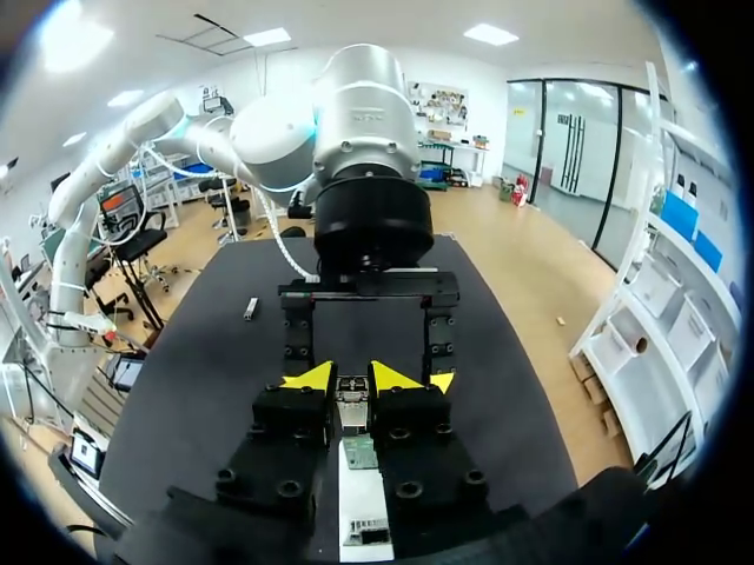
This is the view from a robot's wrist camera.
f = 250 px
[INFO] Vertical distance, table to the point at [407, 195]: 269 mm.
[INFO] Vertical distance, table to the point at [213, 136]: 315 mm.
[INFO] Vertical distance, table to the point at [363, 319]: 0 mm.
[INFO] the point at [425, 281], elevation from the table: 200 mm.
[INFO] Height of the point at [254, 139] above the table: 298 mm.
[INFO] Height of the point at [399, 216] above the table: 262 mm.
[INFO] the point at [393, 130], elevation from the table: 299 mm.
